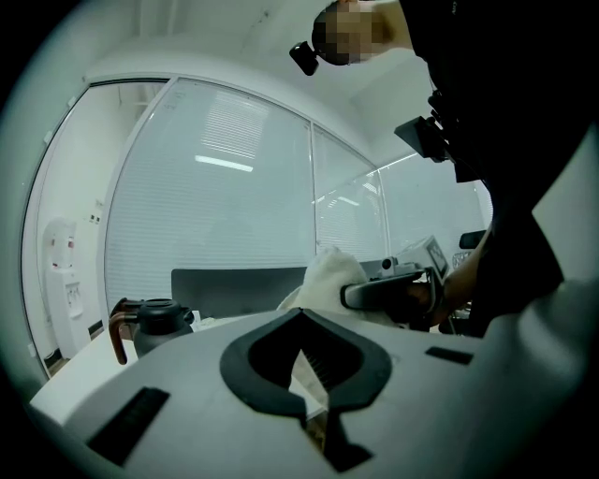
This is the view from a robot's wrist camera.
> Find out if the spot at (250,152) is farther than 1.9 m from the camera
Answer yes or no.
No.
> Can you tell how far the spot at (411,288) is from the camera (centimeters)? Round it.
Roughly 14 cm from the viewpoint.
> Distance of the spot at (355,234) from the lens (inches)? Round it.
49 in from the camera.
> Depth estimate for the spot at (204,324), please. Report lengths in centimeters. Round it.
I'd say 51 cm.
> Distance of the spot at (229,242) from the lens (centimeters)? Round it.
It's 68 cm away.
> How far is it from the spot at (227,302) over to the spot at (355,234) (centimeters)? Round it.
Around 113 cm.
